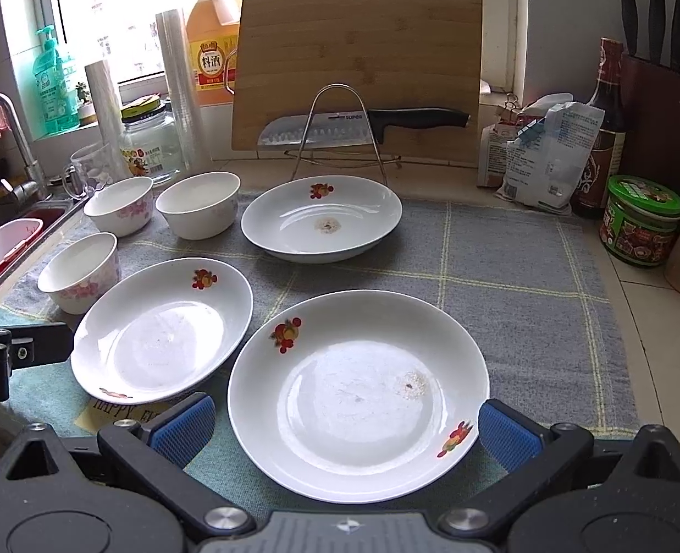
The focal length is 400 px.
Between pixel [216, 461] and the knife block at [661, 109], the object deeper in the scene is the knife block at [661, 109].
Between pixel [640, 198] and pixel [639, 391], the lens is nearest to pixel [639, 391].
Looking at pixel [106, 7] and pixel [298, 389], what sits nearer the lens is pixel [298, 389].
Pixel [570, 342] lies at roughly 31.6 centimeters from the camera.
